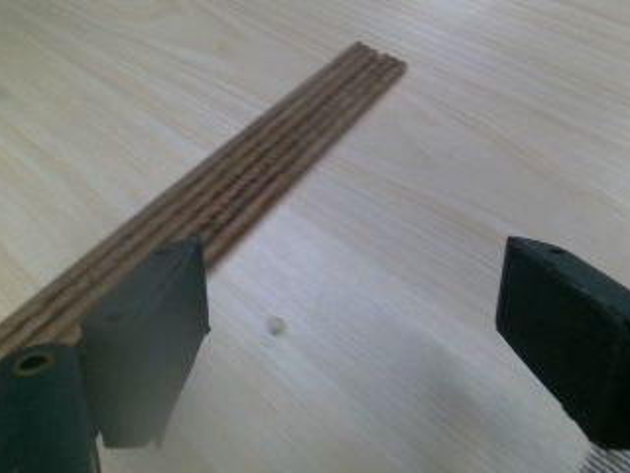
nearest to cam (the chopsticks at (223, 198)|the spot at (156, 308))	the spot at (156, 308)
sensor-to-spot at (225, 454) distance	12.5 cm
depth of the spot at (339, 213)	16.3 cm
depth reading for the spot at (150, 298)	7.3 cm
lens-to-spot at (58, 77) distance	22.0 cm
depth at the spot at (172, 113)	19.9 cm
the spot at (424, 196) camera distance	16.5 cm
